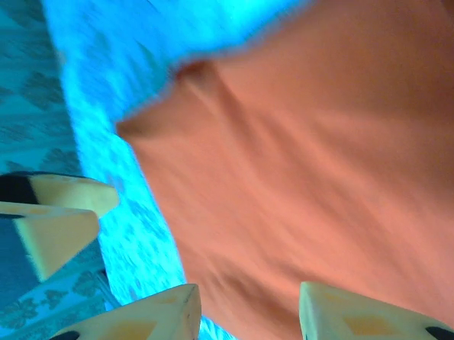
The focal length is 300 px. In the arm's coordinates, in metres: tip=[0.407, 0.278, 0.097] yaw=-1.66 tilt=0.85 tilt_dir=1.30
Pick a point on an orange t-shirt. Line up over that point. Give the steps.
Orange t-shirt: pixel (328, 168)
Where the gripper would land: (356, 230)
Error right in the image ≈ -0.016 m
Error up in the image ≈ 0.026 m
Image right, in the arm's axes = (cos(yaw), sin(yaw)) = (cos(-1.66), sin(-1.66)) = (-0.089, -0.996)
Image up, in the arm's axes = (-sin(yaw), cos(yaw)) = (0.996, -0.089)
Move = error right * image right + error up * image up = -0.016 * (-0.089, -0.996) + 0.026 * (0.996, -0.089) = (0.027, 0.014) m
Goal = tip + move = (0.407, 0.278) + (0.027, 0.014) = (0.434, 0.292) m
Length of the move = sqrt(0.027^2 + 0.014^2) = 0.030 m
Already lined up (within 0.02 m)? 0.030 >= 0.02, so no
